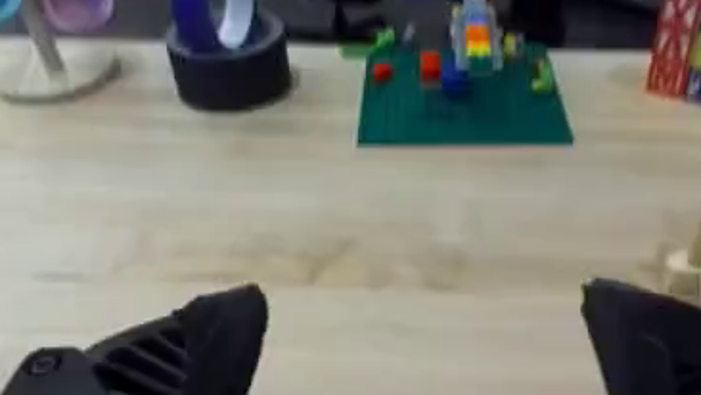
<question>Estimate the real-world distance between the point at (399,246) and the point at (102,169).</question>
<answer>The segment joining the point at (399,246) and the point at (102,169) has a length of 23.0 cm.</answer>
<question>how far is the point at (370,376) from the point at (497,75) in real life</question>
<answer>Measured in 3D, the distance from the point at (497,75) to the point at (370,376) is 32.8 cm.</answer>
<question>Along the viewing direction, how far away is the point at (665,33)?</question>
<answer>The camera is separated from the point at (665,33) by 53.3 cm.</answer>
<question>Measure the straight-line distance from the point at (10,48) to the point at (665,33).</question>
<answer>The point at (665,33) lies at a distance from the point at (10,48) of about 57.7 cm.</answer>
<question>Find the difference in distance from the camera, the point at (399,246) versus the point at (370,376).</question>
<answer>In this image, the point at (399,246) is behind the point at (370,376) by roughly 7.8 cm.</answer>
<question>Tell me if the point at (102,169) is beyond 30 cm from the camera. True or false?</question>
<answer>true</answer>
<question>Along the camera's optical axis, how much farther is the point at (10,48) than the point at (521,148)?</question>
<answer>The front-to-back separation from the point at (521,148) back to the point at (10,48) is 18.0 cm.</answer>
